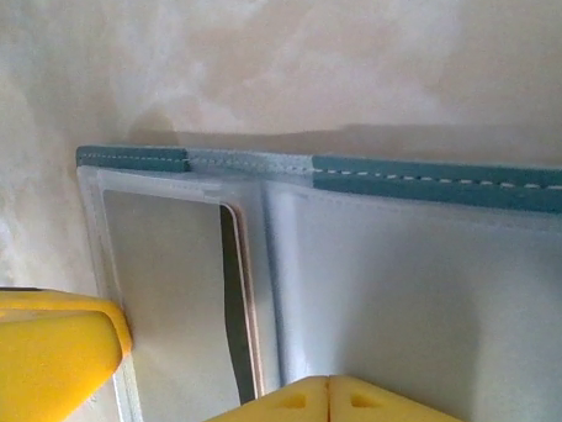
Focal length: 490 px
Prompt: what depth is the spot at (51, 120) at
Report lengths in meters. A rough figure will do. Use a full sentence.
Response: The estimated depth of the spot at (51, 120) from the camera is 0.19 metres.

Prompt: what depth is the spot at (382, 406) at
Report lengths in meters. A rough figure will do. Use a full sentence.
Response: The estimated depth of the spot at (382, 406) from the camera is 0.08 metres.

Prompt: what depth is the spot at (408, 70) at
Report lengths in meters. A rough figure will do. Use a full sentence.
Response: The estimated depth of the spot at (408, 70) from the camera is 0.08 metres.

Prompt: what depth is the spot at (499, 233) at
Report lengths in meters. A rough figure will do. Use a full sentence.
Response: The estimated depth of the spot at (499, 233) from the camera is 0.07 metres.

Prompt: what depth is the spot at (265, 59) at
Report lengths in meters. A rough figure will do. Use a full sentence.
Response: The estimated depth of the spot at (265, 59) from the camera is 0.10 metres.

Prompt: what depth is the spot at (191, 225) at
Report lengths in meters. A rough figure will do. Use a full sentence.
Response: The estimated depth of the spot at (191, 225) from the camera is 0.11 metres.

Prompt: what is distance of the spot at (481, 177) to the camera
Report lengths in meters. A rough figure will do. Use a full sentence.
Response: By my estimate, the spot at (481, 177) is 0.07 metres from the camera.

